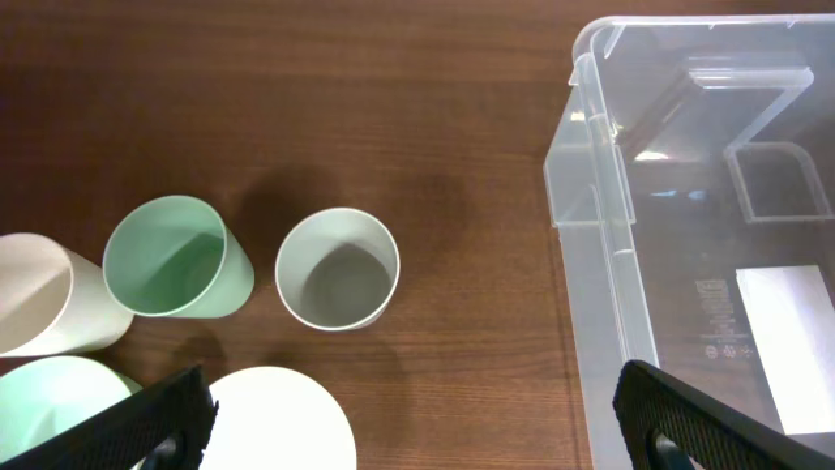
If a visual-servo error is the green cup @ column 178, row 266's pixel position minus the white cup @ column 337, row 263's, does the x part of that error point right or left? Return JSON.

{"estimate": "left"}

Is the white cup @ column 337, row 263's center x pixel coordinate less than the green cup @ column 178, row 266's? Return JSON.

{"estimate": "no"}

